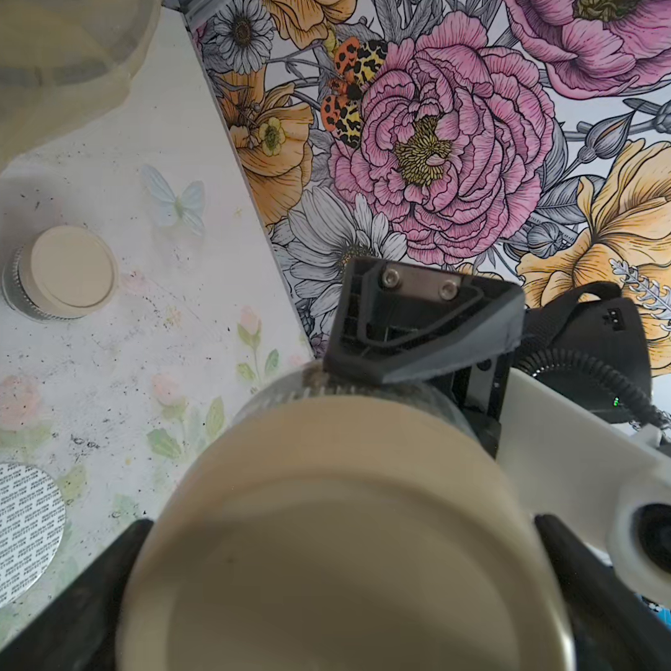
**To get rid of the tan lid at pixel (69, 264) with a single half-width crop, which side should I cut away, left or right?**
left

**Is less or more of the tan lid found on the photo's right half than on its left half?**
less

